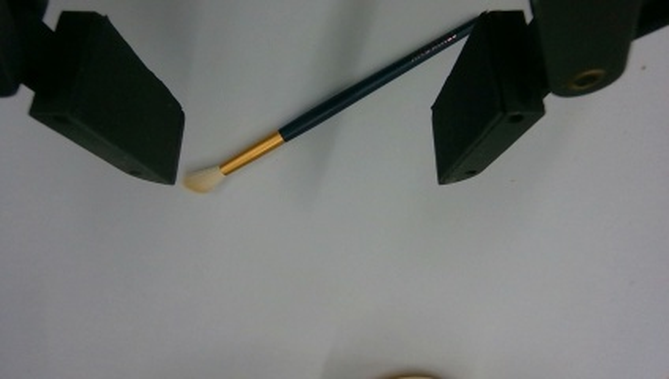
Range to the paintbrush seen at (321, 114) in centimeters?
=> 16.7
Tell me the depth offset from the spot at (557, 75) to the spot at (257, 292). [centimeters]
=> 15.1
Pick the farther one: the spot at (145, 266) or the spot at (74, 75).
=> spot at (145, 266)
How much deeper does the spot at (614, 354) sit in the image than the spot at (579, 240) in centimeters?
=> 4.1
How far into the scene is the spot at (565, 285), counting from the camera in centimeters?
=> 22.7
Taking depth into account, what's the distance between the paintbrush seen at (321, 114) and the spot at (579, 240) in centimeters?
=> 18.2
